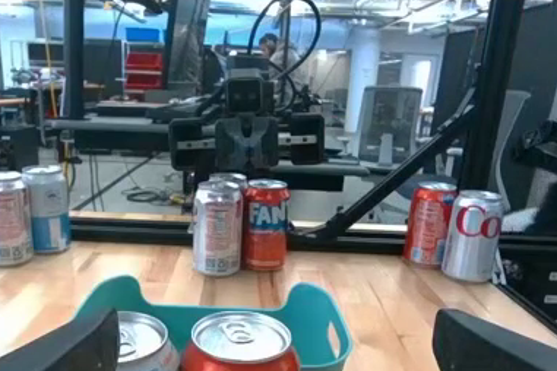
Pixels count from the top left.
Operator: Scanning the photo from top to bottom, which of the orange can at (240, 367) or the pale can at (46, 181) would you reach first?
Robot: The pale can.
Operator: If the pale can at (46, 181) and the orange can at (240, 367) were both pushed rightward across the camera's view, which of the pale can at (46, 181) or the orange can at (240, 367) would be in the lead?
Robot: The orange can.
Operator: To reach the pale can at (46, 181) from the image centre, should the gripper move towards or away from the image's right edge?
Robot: Away from.
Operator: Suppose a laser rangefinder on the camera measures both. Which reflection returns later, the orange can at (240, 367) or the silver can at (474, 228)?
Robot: The silver can.
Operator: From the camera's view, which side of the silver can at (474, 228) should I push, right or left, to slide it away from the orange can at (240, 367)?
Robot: Left.
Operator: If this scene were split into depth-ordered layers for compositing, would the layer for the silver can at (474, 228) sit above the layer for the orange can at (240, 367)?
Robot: No.
